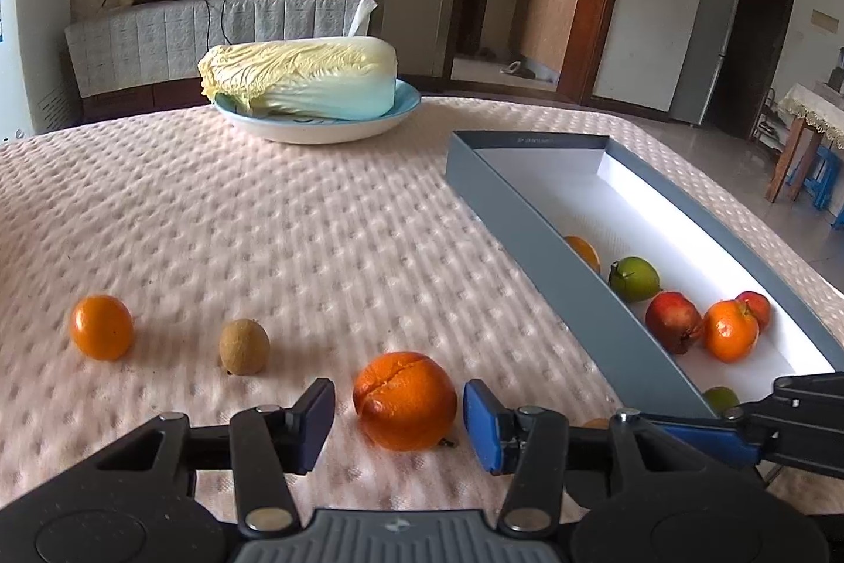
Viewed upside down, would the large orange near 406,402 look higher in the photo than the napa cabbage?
Yes.
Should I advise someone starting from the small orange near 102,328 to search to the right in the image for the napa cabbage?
Yes.
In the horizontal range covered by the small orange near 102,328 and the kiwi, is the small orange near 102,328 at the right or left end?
Left.
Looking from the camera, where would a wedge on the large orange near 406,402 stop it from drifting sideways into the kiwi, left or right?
Left.
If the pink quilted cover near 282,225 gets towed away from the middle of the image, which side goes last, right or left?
Right.
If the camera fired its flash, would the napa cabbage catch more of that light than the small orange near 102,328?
No.
